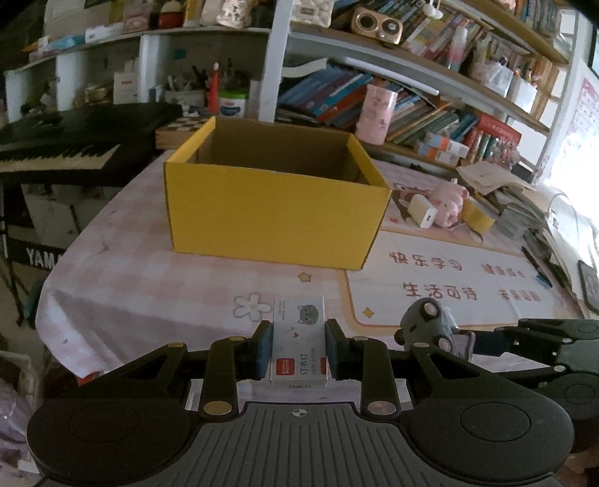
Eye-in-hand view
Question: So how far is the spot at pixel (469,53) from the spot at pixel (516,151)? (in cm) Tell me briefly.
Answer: Estimated: 39.0 cm.

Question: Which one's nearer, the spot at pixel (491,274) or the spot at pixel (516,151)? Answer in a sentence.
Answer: It looks like the spot at pixel (491,274) is nearer.

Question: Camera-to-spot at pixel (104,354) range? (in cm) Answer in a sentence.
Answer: The spot at pixel (104,354) sits about 31.4 cm away.

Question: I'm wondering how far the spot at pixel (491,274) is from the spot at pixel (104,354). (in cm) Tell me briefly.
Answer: Roughly 63.8 cm in a straight line.

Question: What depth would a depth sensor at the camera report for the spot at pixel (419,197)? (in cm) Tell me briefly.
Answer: Approximately 47.4 cm.

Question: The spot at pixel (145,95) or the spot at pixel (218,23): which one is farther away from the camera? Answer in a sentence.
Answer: My answer is the spot at pixel (145,95).

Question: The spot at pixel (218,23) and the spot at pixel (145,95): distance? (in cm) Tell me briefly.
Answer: About 36.2 cm apart.

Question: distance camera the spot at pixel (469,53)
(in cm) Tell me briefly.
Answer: 55.9 cm.

